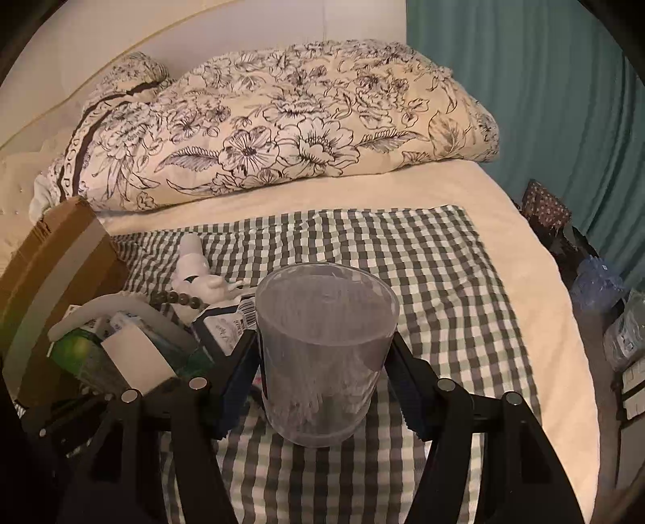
Between the surface at [288, 90] and the surface at [341, 68], what's the distance? Roughly is fine. -> ~13 centimetres
Find the distance between the surface at [375, 74] and the camera. Roughly is fine. -> ~38 centimetres
please estimate depth for the surface at [164, 380]
Roughly is fine. -> ~11 centimetres
